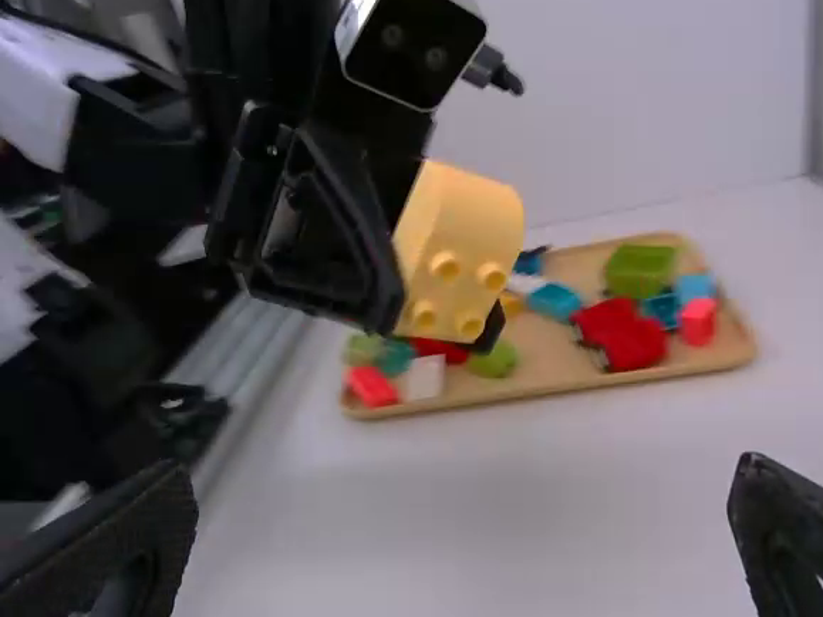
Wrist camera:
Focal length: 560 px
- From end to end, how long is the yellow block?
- The real-world length of the yellow block comes to approximately 49 millimeters.
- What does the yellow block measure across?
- Side to side, the width of the yellow block is about 35 millimeters.
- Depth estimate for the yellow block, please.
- The yellow block appears at a camera distance of 156 millimeters.
